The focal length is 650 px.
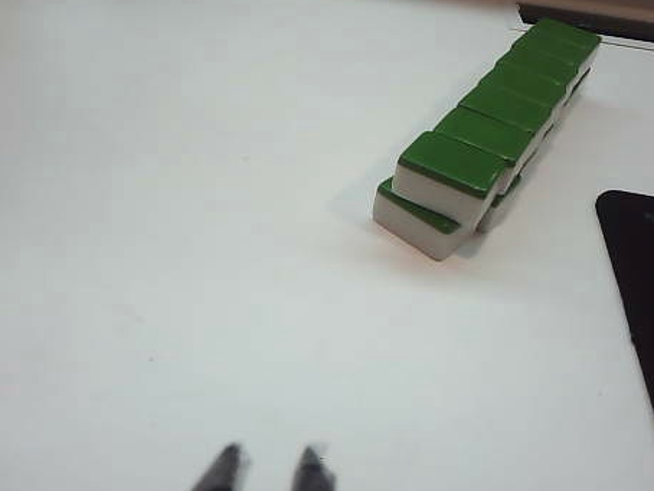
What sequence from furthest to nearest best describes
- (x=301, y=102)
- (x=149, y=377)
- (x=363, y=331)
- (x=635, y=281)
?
1. (x=301, y=102)
2. (x=635, y=281)
3. (x=363, y=331)
4. (x=149, y=377)

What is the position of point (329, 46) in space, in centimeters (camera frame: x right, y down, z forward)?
(0.2, -14.8, 47.8)

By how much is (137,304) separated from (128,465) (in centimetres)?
7.1

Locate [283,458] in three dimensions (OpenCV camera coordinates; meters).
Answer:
(-0.015, 0.072, 0.225)

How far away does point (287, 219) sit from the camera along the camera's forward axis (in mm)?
321

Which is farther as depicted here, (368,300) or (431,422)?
(368,300)

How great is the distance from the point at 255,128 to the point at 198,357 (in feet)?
0.556

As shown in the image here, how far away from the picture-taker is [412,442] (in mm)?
236

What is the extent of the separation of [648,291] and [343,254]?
0.144 metres

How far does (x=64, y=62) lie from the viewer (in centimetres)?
41.0

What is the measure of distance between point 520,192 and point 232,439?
219 mm

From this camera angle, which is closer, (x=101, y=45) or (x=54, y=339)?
(x=54, y=339)

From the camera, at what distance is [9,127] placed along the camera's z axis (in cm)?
35.0

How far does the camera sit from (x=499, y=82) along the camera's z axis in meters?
0.364

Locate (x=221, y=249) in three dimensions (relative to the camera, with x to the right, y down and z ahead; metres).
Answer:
(-0.048, 0.002, 0.299)

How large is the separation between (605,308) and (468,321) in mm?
68

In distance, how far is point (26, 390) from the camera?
0.233m

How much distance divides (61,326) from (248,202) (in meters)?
0.109

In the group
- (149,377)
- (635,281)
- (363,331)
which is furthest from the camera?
(635,281)

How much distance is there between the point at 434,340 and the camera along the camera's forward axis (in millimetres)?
273

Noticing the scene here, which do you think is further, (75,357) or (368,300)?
(368,300)

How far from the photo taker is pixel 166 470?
0.217 meters

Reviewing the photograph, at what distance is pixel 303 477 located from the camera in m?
0.221
